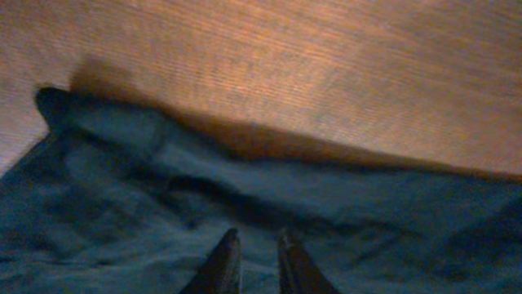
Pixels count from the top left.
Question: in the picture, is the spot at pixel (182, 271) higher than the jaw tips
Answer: no

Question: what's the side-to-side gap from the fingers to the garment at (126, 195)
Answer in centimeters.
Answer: 7.1 cm left

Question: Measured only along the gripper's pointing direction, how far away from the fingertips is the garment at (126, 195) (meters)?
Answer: 0.043 m

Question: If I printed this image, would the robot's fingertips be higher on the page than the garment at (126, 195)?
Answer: no

